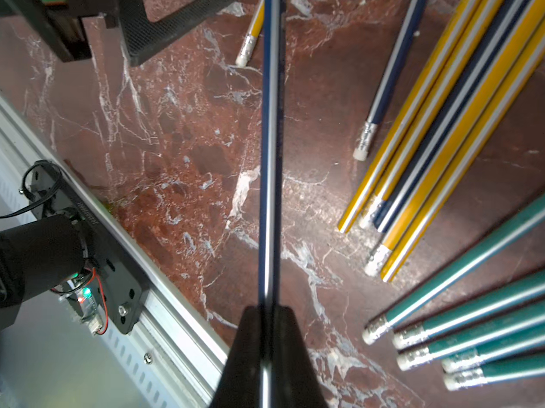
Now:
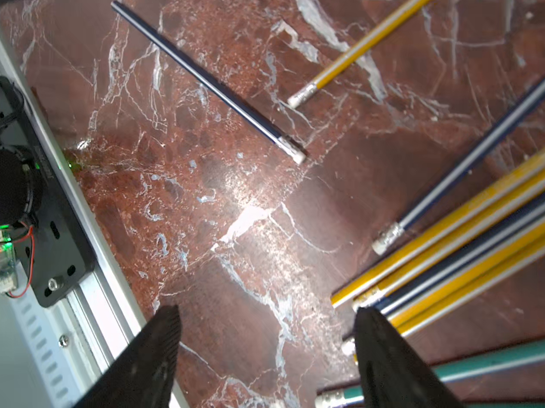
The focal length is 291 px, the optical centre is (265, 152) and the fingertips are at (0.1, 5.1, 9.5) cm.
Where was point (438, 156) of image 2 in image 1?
[380, 36]
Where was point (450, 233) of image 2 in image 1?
[420, 105]
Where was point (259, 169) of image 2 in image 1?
[236, 135]
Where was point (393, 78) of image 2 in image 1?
out of view
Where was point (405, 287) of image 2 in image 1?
[400, 182]
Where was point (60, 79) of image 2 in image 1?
[77, 141]
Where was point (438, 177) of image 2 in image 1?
[387, 56]
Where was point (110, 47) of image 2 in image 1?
[99, 96]
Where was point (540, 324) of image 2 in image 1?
out of view
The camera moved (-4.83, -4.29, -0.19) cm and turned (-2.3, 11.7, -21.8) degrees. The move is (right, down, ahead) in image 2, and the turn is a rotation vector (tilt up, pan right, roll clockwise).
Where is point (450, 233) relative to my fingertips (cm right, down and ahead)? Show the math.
Match in image 1: (420, 105)
Lens distortion: small, but non-square pixels can throw off triangulation
Depth by eye ≈ 15.2 cm
Right of the camera ≈ 9.7 cm
Down from the camera ≈ 4.0 cm
Offset = (right, down, depth) - fingertips = (9.7, 4.0, 15.2) - (0.1, 5.1, 9.5) = (9.6, -1.1, 5.7) cm
Between the fingers? no
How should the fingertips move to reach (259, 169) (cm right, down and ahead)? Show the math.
Match in image 1: (236, 135)
Lens distortion: small
With the camera's turn undone = (236, 135) rotated by (2.3, -11.7, 21.8) degrees = (186, 101)
Shift in x = 186 - 259 = -73 px
Pixels from centre = 186 - 265 = -79 px
Depth = (focal length × move right - pixels from centre × move ahead) / shift = (291 × (-4.83) - (-79) × (-0.19)) / (-73) = (-1405.53 - 15.01) / (-73) = -1420.54 / (-73) = 19.5 cm
Right of the camera = (x - centre x) × depth / focal length = (259 - 265) × 19.5 / 291 = -0.4 cm
Down from the camera = (y - centre y) × depth / focal length = (169 - 152) × 19.5 / 291 = 1.1 cm
Offset = (right, down, depth) - fingertips = (-0.4, 1.1, 19.5) - (0.1, 5.1, 9.5) = (-0.5, -4.0, 10.0) cm
Between the fingers? no
